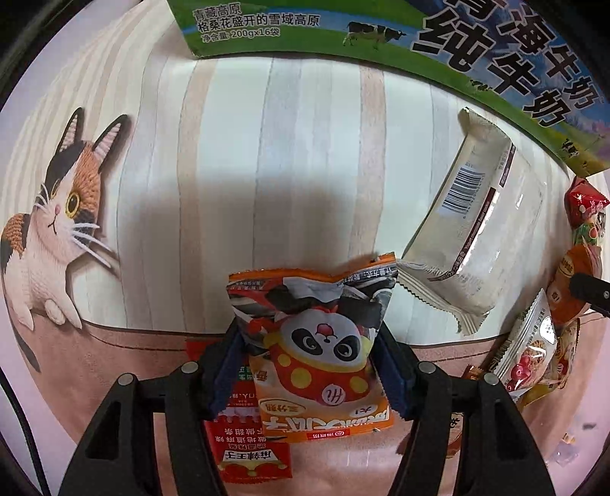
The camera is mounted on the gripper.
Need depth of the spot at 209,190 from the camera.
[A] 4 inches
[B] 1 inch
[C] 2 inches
A
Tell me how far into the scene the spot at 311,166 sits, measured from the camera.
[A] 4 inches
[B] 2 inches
A
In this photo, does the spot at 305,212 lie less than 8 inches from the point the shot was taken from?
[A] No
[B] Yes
B
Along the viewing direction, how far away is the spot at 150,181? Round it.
4 inches
